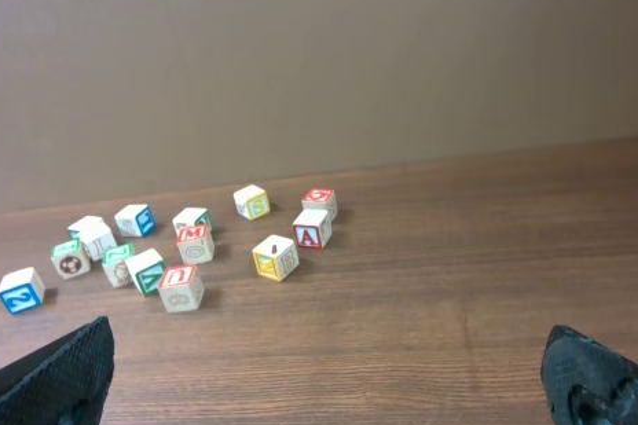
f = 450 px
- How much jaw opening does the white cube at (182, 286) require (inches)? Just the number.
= 1.6
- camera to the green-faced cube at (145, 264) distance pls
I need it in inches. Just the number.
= 17.0
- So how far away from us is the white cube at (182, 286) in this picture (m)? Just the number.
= 0.396
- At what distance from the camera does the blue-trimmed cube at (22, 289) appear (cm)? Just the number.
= 43.8
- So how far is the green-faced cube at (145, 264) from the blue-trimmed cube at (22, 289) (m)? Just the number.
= 0.128
